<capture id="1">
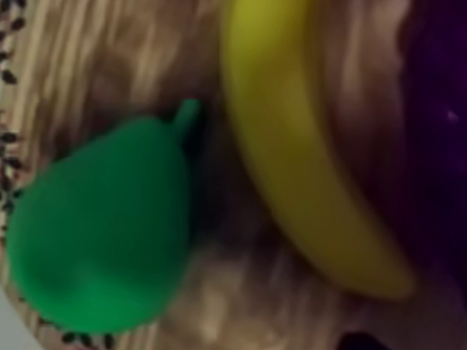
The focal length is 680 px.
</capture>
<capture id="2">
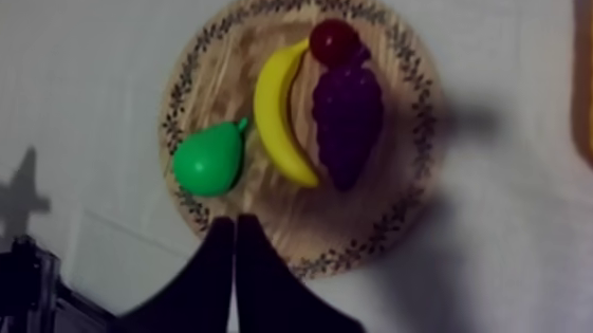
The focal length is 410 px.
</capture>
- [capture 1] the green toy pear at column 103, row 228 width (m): 0.06
